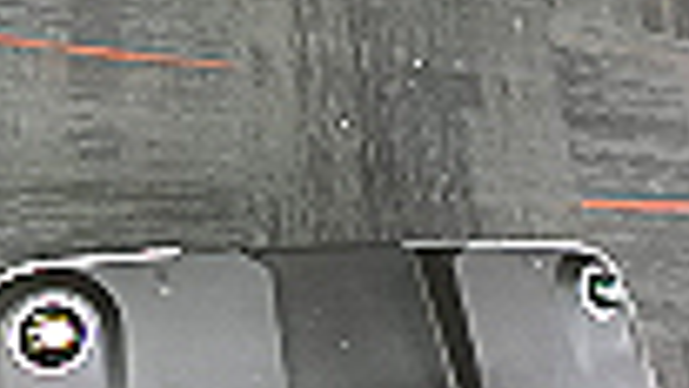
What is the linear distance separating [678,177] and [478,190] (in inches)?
20.20

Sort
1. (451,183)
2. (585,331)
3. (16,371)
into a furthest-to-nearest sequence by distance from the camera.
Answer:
(451,183) > (585,331) > (16,371)

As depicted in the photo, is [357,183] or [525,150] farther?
[525,150]

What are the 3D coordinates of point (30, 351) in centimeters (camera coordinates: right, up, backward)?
(-21.7, -10.8, -39.1)

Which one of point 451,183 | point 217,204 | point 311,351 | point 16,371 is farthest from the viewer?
point 451,183

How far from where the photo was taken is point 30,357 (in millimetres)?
390

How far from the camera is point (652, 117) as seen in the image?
1263 mm

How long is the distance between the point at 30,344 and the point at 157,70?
47.8cm

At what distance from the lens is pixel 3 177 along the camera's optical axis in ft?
2.161

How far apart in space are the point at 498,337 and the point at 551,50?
2.463 ft

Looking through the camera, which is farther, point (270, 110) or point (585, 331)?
point (270, 110)

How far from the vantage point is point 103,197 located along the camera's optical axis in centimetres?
70.9

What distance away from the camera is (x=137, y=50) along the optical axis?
780 millimetres

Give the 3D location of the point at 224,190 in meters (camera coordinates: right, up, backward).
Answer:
(-0.161, 0.004, -0.789)

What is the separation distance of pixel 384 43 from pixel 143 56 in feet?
1.288

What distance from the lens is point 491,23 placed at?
1120mm

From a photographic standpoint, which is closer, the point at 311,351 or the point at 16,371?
the point at 16,371

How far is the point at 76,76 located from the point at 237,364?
46.5 centimetres

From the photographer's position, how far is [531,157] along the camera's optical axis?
3.545 feet

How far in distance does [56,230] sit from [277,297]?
311 mm

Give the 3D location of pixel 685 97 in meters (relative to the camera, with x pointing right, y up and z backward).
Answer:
(0.715, 0.202, -1.337)

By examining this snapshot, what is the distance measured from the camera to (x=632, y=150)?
47.54 inches

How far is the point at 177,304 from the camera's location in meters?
0.451
